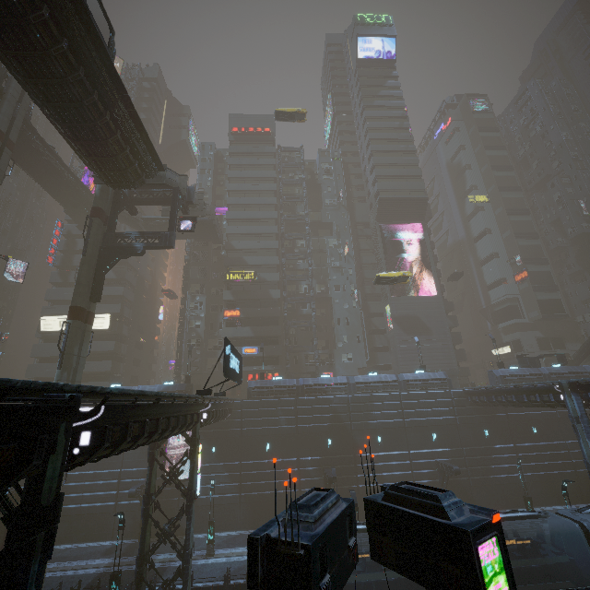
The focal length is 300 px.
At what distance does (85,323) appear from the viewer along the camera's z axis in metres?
23.3

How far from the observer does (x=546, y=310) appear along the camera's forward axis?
56.9 meters

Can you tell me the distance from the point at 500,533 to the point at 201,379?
44.3 metres

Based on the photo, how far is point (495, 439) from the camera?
32.8 m

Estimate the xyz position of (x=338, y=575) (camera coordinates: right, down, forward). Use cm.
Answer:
(86, 550, 579)

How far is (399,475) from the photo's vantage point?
31.0 metres

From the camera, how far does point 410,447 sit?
1264 inches

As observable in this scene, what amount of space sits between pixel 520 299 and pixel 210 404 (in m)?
65.6

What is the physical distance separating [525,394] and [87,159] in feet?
132

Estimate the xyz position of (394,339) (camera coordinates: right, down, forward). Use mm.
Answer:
(16125, 7275, 48000)

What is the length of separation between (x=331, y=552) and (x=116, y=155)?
959 inches

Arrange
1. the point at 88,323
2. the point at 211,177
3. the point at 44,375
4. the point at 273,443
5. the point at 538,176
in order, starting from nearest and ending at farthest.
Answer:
the point at 88,323 < the point at 273,443 < the point at 44,375 < the point at 211,177 < the point at 538,176

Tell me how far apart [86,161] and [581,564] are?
3940cm

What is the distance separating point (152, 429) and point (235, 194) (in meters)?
48.4

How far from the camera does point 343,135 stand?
66875mm

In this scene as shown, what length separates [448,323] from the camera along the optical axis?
2045 inches

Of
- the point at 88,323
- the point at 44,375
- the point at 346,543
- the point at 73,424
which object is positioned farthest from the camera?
the point at 44,375

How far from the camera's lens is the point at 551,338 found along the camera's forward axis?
57906 millimetres

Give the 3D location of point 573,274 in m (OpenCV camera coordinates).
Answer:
(64.34, -4.79, 68.06)

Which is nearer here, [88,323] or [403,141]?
[88,323]

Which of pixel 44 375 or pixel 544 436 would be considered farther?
pixel 44 375

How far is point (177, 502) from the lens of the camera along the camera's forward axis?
95.6ft

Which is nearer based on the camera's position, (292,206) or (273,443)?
(273,443)
